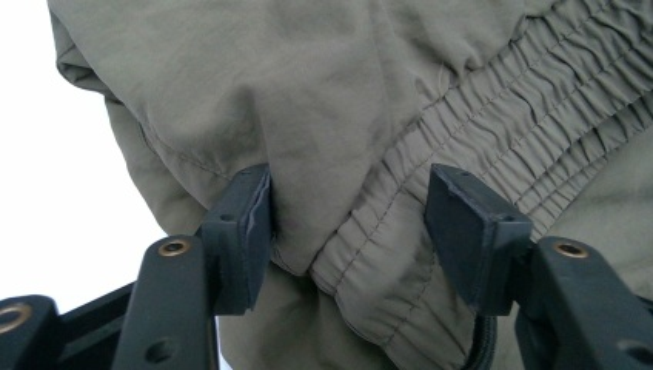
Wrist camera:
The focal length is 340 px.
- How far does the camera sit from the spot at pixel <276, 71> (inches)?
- 3.6in
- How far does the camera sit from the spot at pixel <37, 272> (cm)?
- 12.7cm
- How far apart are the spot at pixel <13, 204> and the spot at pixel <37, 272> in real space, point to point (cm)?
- 3.1cm
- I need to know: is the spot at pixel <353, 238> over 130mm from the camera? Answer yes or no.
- no
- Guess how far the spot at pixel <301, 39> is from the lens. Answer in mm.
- 97mm
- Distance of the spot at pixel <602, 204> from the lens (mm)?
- 150mm
